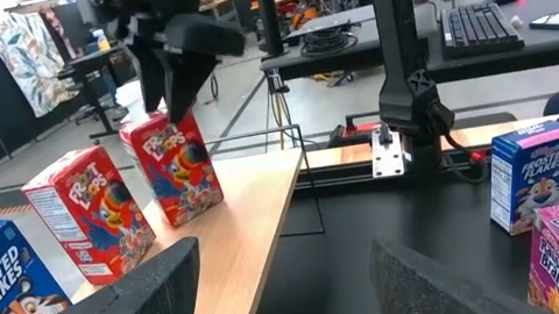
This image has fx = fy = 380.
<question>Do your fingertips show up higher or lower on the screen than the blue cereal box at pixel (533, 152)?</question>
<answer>The fingertips are lower in the camera image.</answer>
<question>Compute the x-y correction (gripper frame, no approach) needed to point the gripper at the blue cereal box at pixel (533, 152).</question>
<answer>In gripper coordinates, pointing the fingers straight at the blue cereal box at pixel (533, 152) calls for a shift of 30.0 cm to the right and 5.0 cm down.</answer>
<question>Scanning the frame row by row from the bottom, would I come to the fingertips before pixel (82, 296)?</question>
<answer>No.</answer>
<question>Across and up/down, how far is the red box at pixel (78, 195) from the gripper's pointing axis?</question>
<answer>The alignment correction needed for the red box at pixel (78, 195) in gripper coordinates is 16.3 cm to the left and 6.5 cm down.</answer>
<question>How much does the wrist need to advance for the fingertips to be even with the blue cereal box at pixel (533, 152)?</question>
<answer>30.4 cm forward.</answer>
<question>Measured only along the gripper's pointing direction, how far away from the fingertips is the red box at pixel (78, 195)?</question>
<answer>Approximately 21.2 cm.</answer>
